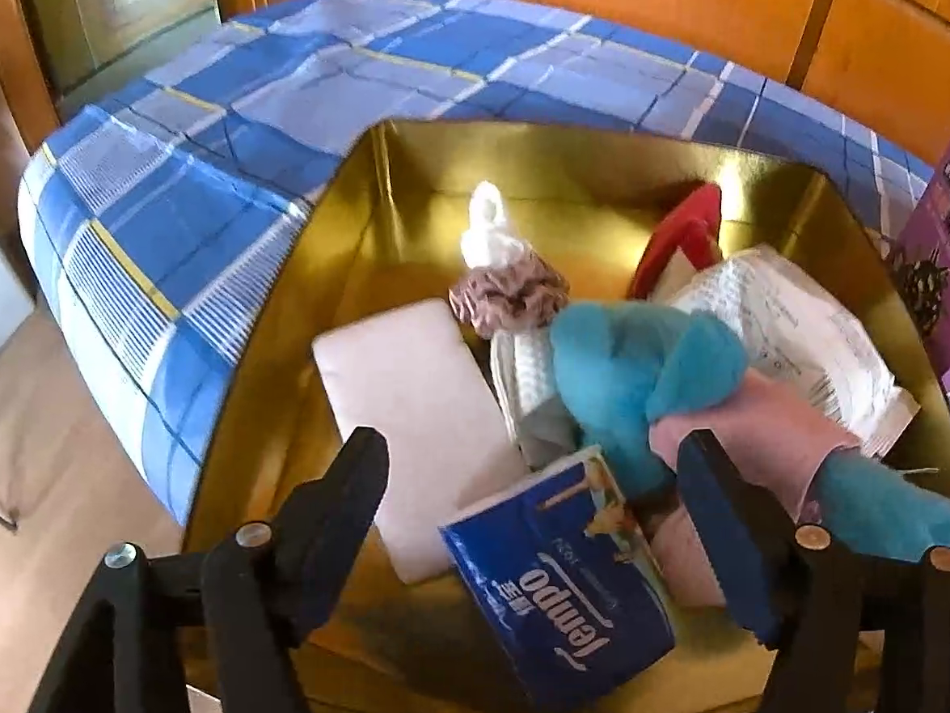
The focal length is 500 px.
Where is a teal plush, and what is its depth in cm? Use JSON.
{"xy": [627, 362], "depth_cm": 14.4}
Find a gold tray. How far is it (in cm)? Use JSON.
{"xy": [407, 676], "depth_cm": 13.7}
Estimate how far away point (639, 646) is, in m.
0.122
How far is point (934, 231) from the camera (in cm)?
19.6
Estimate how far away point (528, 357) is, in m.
0.170
